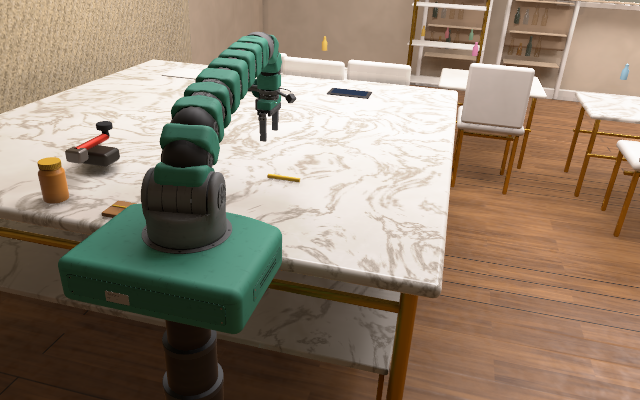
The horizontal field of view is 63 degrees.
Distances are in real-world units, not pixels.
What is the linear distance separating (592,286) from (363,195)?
164.6cm

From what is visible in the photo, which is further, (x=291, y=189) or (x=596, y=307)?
(x=596, y=307)

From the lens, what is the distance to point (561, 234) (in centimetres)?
321.4

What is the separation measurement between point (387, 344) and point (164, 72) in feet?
7.547

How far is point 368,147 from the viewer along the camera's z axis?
221.4cm

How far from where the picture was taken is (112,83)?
295.8 centimetres

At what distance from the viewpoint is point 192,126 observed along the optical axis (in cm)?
104.6

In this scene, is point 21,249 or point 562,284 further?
point 562,284

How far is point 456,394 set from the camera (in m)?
2.033

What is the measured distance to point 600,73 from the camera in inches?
235.97

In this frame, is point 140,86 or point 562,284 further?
point 140,86

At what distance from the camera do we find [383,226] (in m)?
1.604

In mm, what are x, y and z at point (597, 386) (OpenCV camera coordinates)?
(1115, 749, 2102)

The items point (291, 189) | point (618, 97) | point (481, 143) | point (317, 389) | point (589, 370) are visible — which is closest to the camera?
point (291, 189)

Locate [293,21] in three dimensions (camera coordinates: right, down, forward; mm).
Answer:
(-335, -2259, 6622)

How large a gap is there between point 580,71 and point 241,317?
20.401 ft

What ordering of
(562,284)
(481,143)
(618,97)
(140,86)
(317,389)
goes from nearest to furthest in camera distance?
(317,389)
(562,284)
(140,86)
(618,97)
(481,143)

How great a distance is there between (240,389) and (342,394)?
1.287ft

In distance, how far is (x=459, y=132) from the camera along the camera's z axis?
3.585 meters

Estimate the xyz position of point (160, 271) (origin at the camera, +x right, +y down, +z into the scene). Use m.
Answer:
(-0.296, 0.133, 0.971)

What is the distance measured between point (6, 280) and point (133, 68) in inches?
69.13

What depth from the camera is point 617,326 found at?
2.445m

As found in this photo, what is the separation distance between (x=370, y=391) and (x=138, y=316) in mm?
917
